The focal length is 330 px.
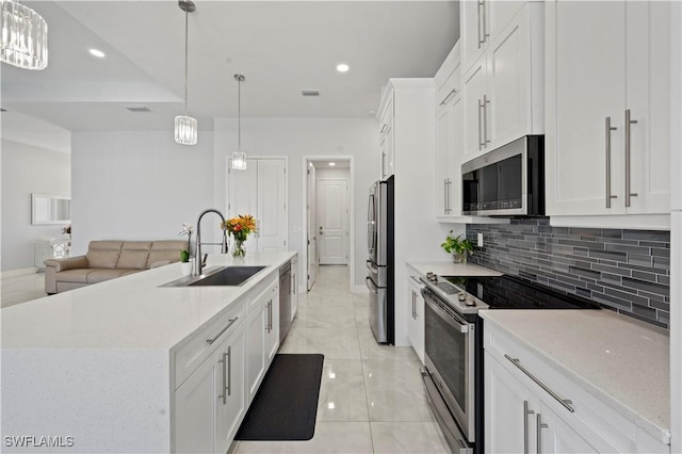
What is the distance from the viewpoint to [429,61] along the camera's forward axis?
3.71 m

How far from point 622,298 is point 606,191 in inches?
24.2

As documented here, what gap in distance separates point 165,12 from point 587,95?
3211 millimetres

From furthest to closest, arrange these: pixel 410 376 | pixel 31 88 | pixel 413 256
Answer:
pixel 31 88 > pixel 413 256 > pixel 410 376

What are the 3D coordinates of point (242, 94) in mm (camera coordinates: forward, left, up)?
(4656, 1378, 1855)

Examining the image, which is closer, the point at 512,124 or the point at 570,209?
the point at 570,209

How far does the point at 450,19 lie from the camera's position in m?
2.95

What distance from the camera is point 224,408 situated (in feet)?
5.17

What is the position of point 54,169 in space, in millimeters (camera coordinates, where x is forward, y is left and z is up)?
(8617, 7404, 1475)

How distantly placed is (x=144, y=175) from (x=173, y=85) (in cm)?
272

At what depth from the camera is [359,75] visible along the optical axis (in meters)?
4.06

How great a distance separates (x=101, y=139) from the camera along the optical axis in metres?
6.41

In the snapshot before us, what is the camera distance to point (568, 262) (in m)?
1.77

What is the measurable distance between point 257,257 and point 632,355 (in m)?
3.21

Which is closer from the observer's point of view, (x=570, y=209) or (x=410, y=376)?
(x=570, y=209)

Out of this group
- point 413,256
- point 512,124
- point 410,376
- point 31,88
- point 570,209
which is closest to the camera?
point 570,209

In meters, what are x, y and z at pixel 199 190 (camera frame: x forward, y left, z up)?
(6.41, 2.72, 0.71)

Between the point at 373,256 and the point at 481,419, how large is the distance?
6.92 ft

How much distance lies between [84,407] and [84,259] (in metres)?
5.96

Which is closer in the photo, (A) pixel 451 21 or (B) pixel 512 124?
(B) pixel 512 124

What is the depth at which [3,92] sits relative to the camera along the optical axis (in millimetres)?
4867

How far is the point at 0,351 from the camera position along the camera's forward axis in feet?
3.41

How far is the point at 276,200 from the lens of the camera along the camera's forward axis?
19.3ft
